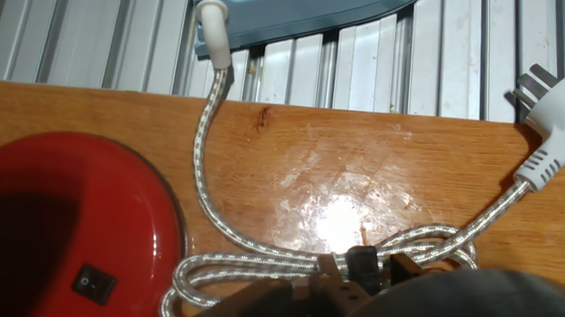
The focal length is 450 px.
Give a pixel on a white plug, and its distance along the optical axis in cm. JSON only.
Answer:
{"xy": [559, 131], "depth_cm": 23.4}

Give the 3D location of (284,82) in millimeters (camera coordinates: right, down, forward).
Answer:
(1, -48, 283)

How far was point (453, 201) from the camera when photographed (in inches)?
10.06

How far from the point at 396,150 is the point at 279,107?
0.243 ft

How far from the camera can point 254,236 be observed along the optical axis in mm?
258

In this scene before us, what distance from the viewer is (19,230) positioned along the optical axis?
240mm

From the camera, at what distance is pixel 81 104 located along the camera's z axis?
284 millimetres

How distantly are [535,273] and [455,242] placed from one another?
0.057m

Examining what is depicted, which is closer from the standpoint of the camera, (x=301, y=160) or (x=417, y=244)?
(x=417, y=244)

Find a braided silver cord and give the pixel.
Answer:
[258, 250]

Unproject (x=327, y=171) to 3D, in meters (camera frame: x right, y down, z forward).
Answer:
(0.026, 0.008, 0.265)

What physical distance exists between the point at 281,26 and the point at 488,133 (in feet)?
0.450

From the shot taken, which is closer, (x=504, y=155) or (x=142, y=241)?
(x=142, y=241)

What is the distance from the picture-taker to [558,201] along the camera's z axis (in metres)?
0.252

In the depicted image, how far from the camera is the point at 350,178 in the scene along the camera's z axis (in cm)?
26.3

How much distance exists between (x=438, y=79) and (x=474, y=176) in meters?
0.063

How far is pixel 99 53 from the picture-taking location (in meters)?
0.297

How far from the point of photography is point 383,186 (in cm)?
26.0

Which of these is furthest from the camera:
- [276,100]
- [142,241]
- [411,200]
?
[276,100]
